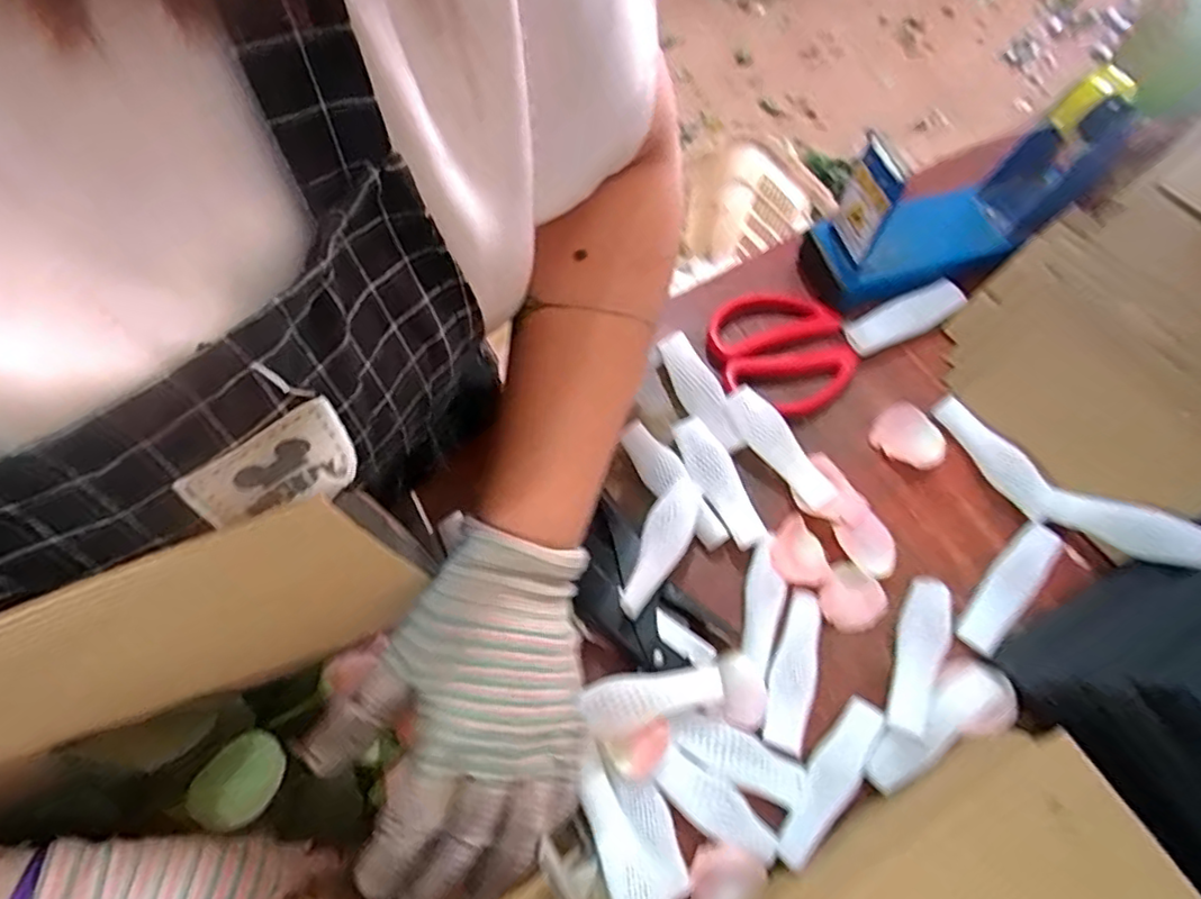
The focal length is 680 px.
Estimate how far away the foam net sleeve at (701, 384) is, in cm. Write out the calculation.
Opposite edges: (674, 332), (734, 452)
Actual size: about 9.0 cm
Size in pixels = sqrt((734 - 674)^2 + (452 - 332)^2) = 134 px
Depth = focal length * actual size / size in pixels = 680 * 9.0 / 134 = 45.7 cm
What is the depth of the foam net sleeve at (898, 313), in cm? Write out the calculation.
Opposite edges: (849, 344), (962, 291)
Actual size: about 8.8 cm
Size in pixels = sqrt((962 - 849)^2 + (344 - 291)^2) = 125 px
Depth = focal length * actual size / size in pixels = 680 * 8.8 / 125 = 47.9 cm
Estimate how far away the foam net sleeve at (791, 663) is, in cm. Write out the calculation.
Opposite edges: (809, 591), (778, 750)
Actual size: about 9.0 cm
Size in pixels = sqrt((809 - 778)^2 + (750 - 591)^2) = 162 px
Depth = focal length * actual size / size in pixels = 680 * 9.0 / 162 = 37.8 cm
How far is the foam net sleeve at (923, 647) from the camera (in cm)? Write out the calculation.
Opposite edges: (930, 578), (911, 735)
Actual size: about 9.1 cm
Size in pixels = sqrt((930 - 911)^2 + (735 - 578)^2) = 158 px
Depth = focal length * actual size / size in pixels = 680 * 9.1 / 158 = 39.2 cm
